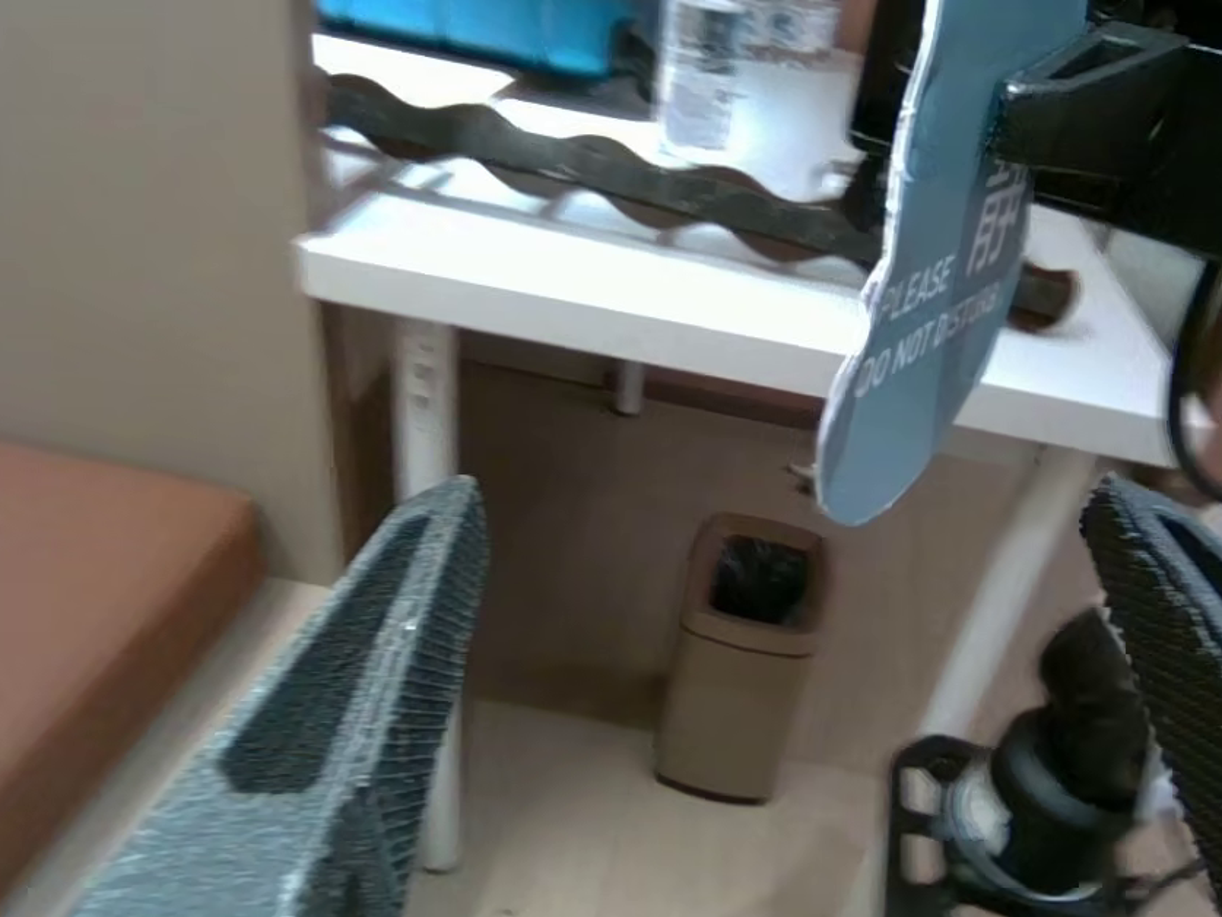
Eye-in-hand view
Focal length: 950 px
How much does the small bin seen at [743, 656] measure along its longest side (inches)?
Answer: About 13.9 in, I think.
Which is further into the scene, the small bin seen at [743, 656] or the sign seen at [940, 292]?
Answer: The small bin is the farther one.
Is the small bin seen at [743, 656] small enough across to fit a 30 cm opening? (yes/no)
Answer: yes
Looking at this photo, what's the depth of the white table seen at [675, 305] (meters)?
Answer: The white table seen at [675, 305] sits about 0.604 m away.
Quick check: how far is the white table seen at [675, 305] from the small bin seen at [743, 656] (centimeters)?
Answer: 52.7 cm
